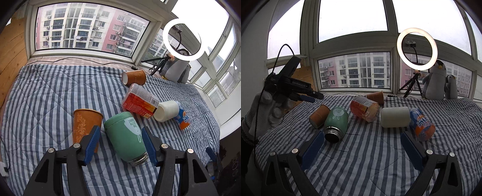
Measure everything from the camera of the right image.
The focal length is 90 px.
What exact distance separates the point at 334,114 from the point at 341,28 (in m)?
0.684

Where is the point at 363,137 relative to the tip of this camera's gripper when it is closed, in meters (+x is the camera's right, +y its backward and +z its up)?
(0.004, -0.158, -0.070)

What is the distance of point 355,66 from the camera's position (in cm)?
69.9

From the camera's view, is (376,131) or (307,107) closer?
(376,131)

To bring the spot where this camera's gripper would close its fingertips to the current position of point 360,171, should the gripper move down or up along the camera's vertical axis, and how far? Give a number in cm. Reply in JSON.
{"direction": "down", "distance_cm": 12.1}

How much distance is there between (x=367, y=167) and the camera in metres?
0.189

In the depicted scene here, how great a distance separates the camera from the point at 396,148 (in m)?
0.232

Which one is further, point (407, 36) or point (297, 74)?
point (297, 74)

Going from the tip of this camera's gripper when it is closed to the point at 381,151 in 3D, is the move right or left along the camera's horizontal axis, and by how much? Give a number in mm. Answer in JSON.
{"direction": "right", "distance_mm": 55}

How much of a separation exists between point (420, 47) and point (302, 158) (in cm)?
71.1

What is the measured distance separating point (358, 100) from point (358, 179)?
10.96 inches

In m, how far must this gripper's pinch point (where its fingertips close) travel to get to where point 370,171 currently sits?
0.131

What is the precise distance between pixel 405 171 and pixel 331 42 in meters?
0.848

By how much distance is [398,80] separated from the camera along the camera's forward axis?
0.617 metres

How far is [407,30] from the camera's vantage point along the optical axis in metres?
0.338

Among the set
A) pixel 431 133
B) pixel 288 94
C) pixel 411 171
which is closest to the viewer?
pixel 411 171

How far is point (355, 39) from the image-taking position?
0.540 m

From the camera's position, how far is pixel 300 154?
6.0 cm

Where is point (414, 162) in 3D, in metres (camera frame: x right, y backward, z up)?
(0.051, -0.065, -0.055)

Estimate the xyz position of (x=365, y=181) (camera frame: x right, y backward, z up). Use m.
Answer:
(0.010, -0.153, -0.170)

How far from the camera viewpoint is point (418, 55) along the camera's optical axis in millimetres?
464

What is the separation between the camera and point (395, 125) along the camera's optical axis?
30.1cm

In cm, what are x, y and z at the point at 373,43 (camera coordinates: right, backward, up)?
(8.0, -52.9, 41.0)

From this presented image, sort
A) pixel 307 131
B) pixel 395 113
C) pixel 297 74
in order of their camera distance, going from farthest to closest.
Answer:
1. pixel 297 74
2. pixel 307 131
3. pixel 395 113

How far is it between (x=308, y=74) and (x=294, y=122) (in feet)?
1.629

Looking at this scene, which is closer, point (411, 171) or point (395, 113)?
point (411, 171)

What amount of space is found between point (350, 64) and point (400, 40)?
43.3 cm
